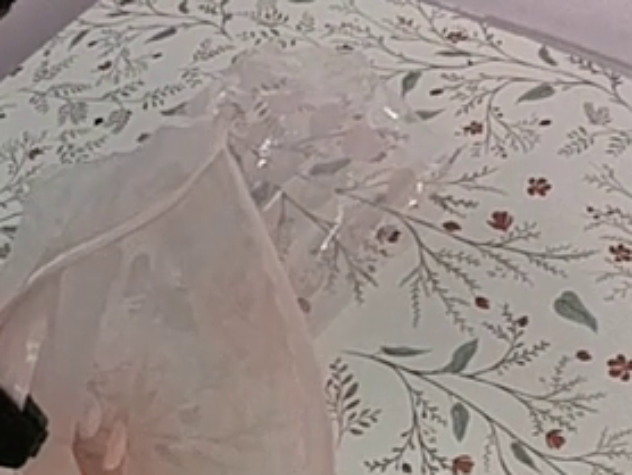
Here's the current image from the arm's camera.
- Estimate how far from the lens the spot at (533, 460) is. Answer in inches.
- 15.5 inches
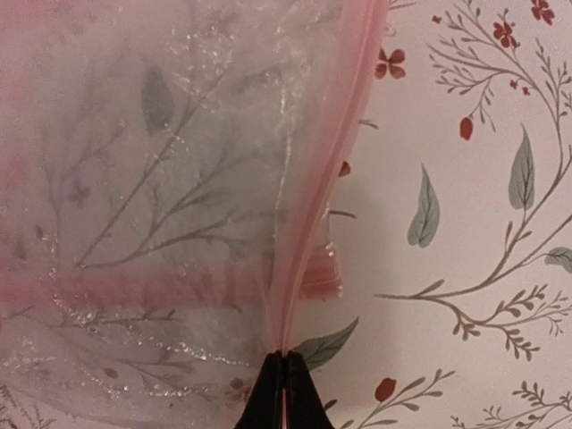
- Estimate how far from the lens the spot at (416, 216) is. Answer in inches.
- 3.7 inches
